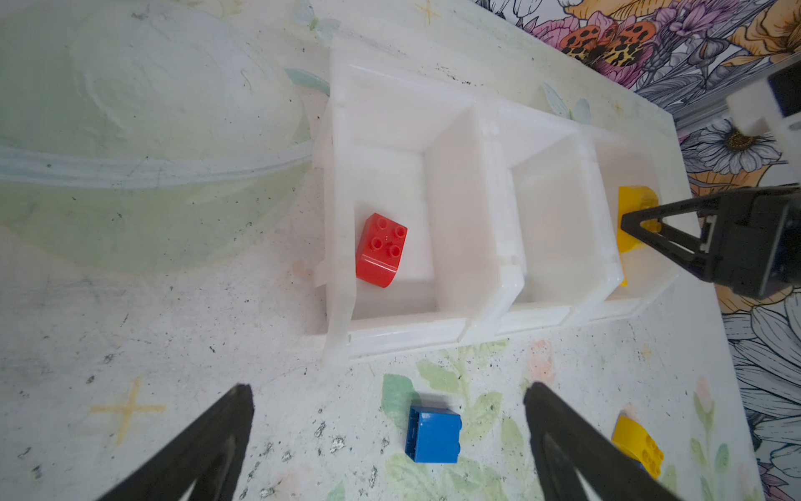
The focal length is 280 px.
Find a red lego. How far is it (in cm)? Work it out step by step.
Location: (379, 249)
Opposite edges: (369, 282), (390, 220)
Size in the image = sqrt((390 - 369)**2 + (282 - 220)**2) = 65 px
True size ~ 4.9 cm
Distance = focal length * true size / size in the image = 280 * 4.9 / 65 = 21.1 cm
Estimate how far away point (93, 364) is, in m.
0.15
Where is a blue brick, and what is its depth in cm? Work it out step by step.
Location: (435, 425)
Opposite edges: (407, 433), (458, 438)
Size in the image = sqrt((458 - 407)**2 + (438 - 433)**2) = 51 px
True size ~ 4.0 cm
Distance = focal length * true size / size in the image = 280 * 4.0 / 51 = 22.0 cm
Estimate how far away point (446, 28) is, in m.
0.34
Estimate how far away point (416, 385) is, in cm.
22.6
